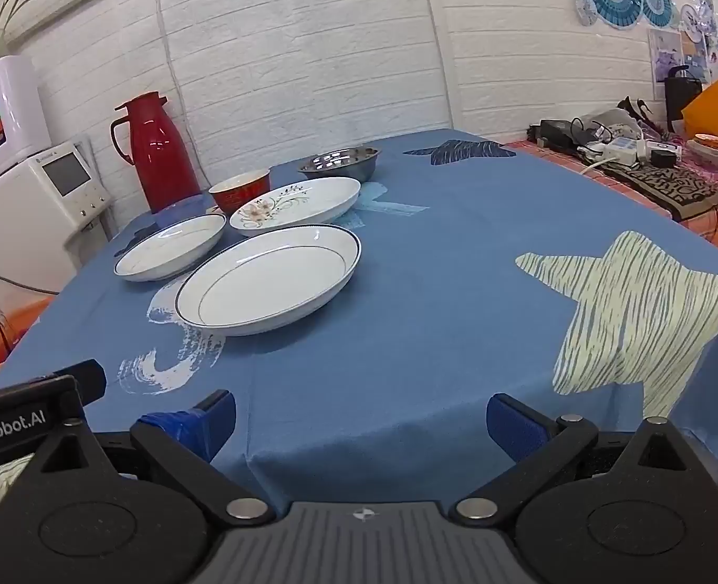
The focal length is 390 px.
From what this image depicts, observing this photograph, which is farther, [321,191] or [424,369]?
[321,191]

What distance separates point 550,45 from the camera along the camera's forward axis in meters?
0.893

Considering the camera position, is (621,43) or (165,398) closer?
(165,398)

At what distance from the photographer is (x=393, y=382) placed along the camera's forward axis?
0.779 feet

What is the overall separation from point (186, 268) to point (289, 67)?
0.655 metres

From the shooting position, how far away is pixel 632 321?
224mm

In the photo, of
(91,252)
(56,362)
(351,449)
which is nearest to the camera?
(351,449)

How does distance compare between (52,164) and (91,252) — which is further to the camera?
(91,252)

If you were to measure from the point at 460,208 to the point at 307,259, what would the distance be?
19.5 centimetres

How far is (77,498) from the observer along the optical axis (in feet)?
0.155

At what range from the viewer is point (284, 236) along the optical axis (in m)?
0.422

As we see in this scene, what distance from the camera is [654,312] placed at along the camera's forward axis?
222 millimetres

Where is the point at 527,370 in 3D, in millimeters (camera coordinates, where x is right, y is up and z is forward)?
(102, -47, 219)

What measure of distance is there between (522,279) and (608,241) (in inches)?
4.61

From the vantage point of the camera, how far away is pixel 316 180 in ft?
1.902

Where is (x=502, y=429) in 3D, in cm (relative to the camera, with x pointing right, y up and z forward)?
(4.8, -4.6, 11.9)

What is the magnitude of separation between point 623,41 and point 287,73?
3.637 feet

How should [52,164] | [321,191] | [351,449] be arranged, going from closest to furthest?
[351,449], [321,191], [52,164]

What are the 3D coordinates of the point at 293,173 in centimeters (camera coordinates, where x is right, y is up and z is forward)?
(-14.1, 25.6, 81.6)

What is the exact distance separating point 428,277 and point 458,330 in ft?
0.258

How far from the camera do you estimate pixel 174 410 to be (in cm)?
25.5

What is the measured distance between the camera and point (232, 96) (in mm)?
867

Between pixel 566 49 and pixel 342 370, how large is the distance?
1207 millimetres
